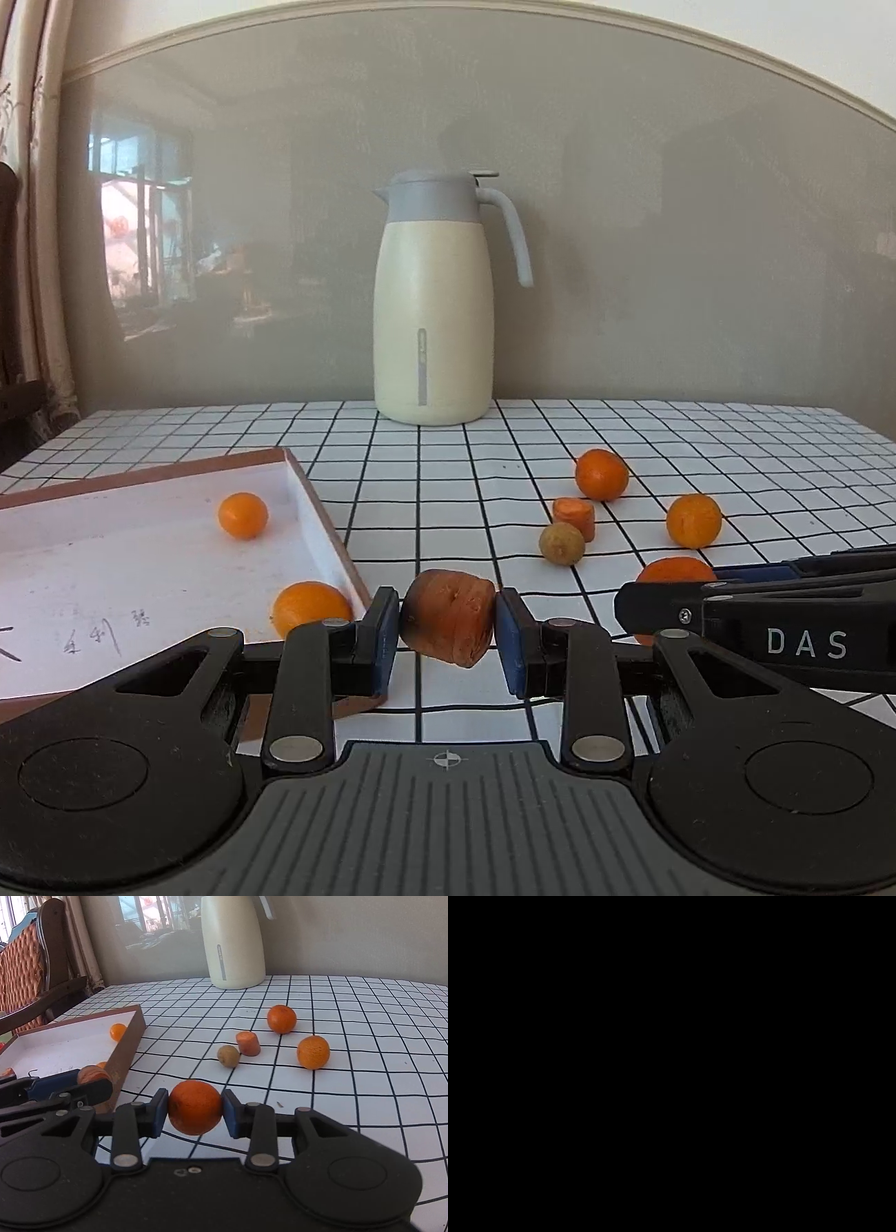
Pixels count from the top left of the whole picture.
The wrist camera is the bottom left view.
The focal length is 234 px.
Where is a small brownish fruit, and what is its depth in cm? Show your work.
Position in the image: (228, 1055)
Edge pixels: (218, 1050), (239, 1061)
Apparent span = √((239 − 218)² + (1061 − 1050)²) = 24 px
Physical span ≈ 2.8 cm
Distance = focal length × physical span ÷ apparent span = 234 × 2.8 ÷ 24 = 27.3 cm
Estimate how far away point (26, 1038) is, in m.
0.436
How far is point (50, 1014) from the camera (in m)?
0.686
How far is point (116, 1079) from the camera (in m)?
0.269
